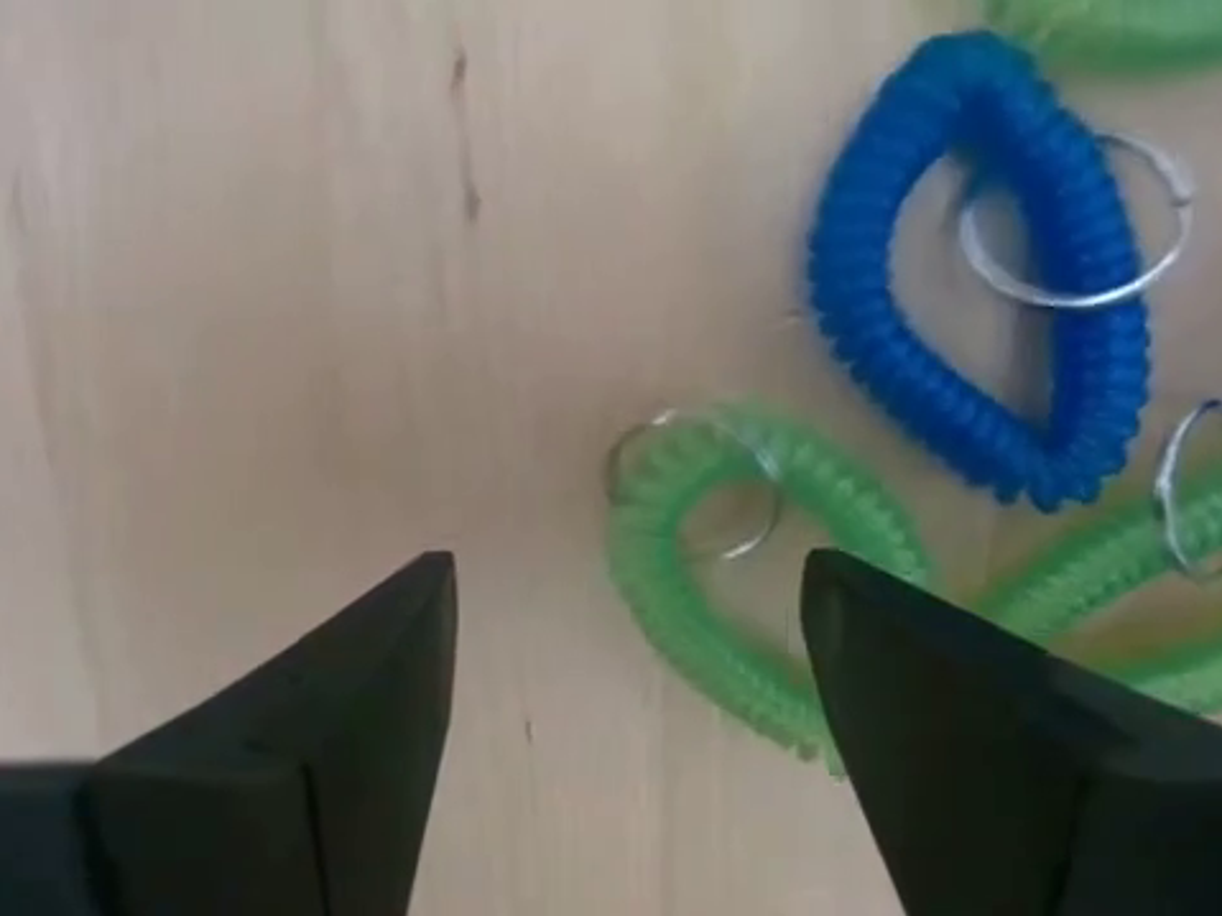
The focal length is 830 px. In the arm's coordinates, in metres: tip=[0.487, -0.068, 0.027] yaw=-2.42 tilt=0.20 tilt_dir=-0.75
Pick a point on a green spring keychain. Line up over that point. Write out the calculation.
Green spring keychain: pixel (761, 585)
Where the gripper would land: (609, 563)
Error right in the image: about 0.023 m
Error up in the image: about -0.004 m
Image right, in the arm's axes = (cos(yaw), sin(yaw)) = (cos(-2.42), sin(-2.42)) = (-0.751, -0.661)
Image up, in the arm's axes = (-sin(yaw), cos(yaw)) = (0.661, -0.751)
Move = error right * image right + error up * image up = 0.023 * (-0.751, -0.661) + (-0.004) * (0.661, -0.751) = (-0.020, -0.012) m
New position = tip + move = (0.487, -0.068) + (-0.020, -0.012) = (0.467, -0.080) m
Length of the move = sqrt((-0.020)^2 + (-0.012)^2) = 0.023 m
Lined up before moving (within 0.02 m)? 0.023 >= 0.02, so no
